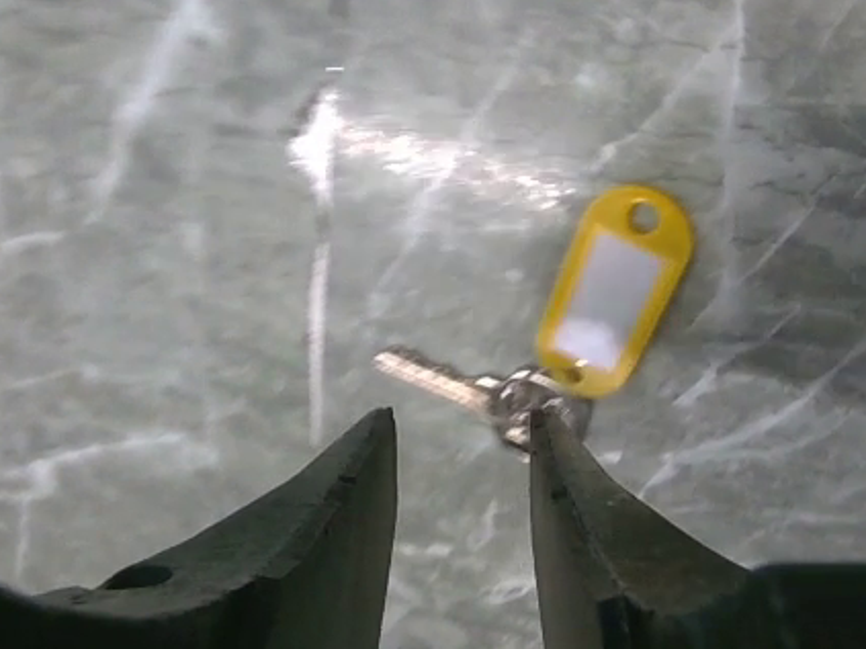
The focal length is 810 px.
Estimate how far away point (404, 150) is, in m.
0.170
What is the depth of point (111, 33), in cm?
18.5
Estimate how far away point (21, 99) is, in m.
0.207
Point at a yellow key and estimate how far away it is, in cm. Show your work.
Location: (633, 240)
Edges: (564, 265), (659, 314)
Apparent size = sqrt((659 - 564)^2 + (314 - 265)^2) = 107 px
Actual size: about 2.2 cm
Distance = focal length * actual size / apparent size = 810 * 2.2 / 107 = 16.7 cm
